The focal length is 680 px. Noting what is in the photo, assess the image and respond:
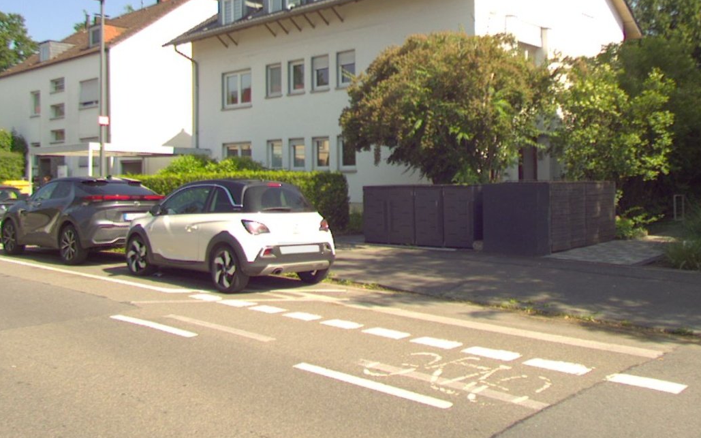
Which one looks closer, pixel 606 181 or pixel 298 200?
pixel 298 200

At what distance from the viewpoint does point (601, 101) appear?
14597 millimetres

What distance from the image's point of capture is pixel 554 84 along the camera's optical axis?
1426cm

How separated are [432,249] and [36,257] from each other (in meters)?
6.54

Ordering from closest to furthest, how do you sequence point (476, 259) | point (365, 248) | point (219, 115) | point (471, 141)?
1. point (476, 259)
2. point (365, 248)
3. point (471, 141)
4. point (219, 115)

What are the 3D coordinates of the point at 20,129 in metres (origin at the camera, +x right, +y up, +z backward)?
(-19.40, 5.20, -40.78)

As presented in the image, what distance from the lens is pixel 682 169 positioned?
52.9 feet

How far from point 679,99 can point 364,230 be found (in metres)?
7.97

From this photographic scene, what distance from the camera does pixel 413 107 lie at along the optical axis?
1259 cm

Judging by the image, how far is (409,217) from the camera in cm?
1321

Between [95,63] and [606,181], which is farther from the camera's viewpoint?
[95,63]

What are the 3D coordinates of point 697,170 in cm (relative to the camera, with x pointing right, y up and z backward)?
(899, 121, -1716)

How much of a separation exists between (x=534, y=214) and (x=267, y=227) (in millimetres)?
4745

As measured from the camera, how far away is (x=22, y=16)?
56.6 metres

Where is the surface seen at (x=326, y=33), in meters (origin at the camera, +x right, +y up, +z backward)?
(-0.78, 6.11, -22.71)

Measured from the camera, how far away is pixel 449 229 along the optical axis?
12.5 m

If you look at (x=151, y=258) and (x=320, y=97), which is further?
(x=320, y=97)

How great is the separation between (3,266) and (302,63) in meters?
16.2

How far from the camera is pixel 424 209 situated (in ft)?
42.4

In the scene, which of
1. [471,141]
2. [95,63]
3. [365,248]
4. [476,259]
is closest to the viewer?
[476,259]

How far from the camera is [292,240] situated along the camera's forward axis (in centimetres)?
921

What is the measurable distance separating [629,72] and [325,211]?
957 cm

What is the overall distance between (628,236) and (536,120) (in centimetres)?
292
